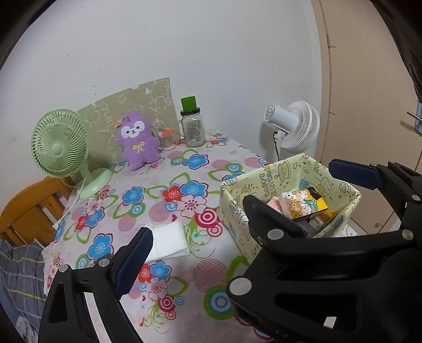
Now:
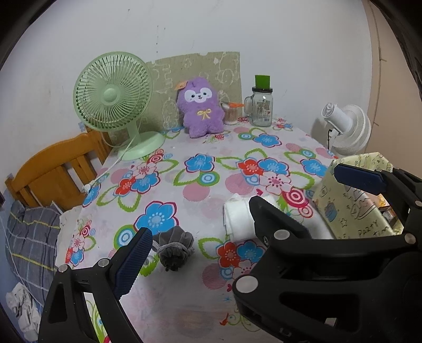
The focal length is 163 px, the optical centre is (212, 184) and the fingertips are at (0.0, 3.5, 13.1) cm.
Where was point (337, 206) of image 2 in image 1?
[233, 227]
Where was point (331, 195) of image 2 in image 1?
[228, 216]
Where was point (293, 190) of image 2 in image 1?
[207, 210]
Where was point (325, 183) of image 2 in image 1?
[222, 205]
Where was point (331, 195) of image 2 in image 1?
[228, 215]
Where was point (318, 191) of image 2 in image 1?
[221, 212]
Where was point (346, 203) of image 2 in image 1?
[236, 224]
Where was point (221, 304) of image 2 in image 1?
[140, 310]
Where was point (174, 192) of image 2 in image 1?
[112, 224]
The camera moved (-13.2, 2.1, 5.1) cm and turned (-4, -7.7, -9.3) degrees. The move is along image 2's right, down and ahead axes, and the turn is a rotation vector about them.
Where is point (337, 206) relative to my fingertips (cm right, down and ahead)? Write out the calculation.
Match in image 1: (233, 227)
Lens distortion: too large to triangulate
Depth by eye ≈ 19.0 cm
Right of the camera ≈ 18.7 cm
Down from the camera ≈ 3.4 cm
From the fingertips = (right, down, depth) − fingertips = (18.7, 3.4, 19.0) − (0.0, 3.5, 13.1) = (18.7, -0.1, 5.9) cm
Between the fingers? no
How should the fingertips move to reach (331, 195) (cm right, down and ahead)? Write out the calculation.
Match in image 1: (228, 216)
Lens distortion: too large to triangulate
Depth by eye ≈ 20.1 cm
Right of the camera ≈ 18.3 cm
Down from the camera ≈ 1.7 cm
From the fingertips = (right, down, depth) − fingertips = (18.3, 1.7, 20.1) − (0.0, 3.5, 13.1) = (18.3, -1.8, 7.0) cm
Between the fingers? no
